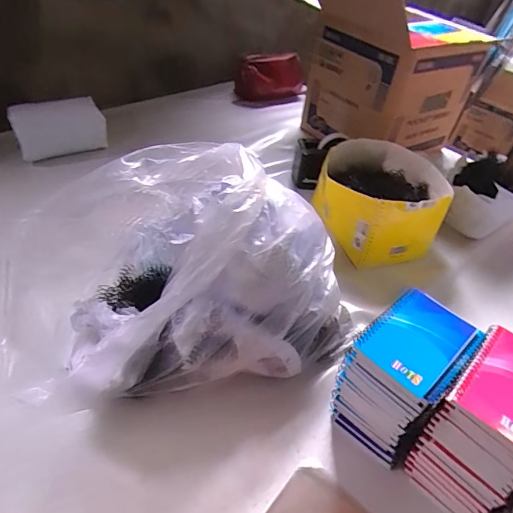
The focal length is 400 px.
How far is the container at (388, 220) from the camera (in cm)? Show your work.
Edge pixels: (311, 198), (452, 198)
True size ≈ 27.9 cm
Size in the image = 452 - 311 = 141 px
Depth = focal length · true size / size in the image = 400 · 27.9 / 141 = 79.1 cm
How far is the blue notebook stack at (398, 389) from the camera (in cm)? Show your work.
Edge pixels: (442, 305), (351, 438)
True size ≈ 19.4 cm
Size in the image = √((442 - 351)² + (438 - 305)²) = 161 px
Depth = focal length · true size / size in the image = 400 · 19.4 / 161 = 48.2 cm
